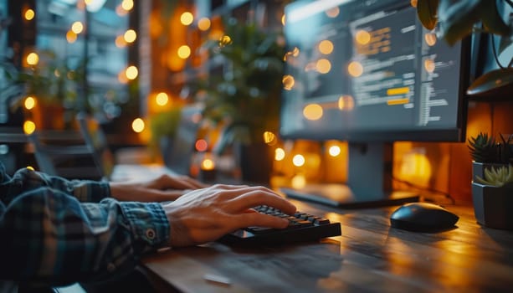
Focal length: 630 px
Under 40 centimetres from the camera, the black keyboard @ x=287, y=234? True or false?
false

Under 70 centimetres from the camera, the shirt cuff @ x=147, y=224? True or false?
false

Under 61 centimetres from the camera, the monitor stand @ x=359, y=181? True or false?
false

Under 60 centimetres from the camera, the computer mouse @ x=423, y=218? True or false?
false

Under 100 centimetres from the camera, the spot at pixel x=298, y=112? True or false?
false

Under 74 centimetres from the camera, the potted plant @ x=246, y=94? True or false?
false

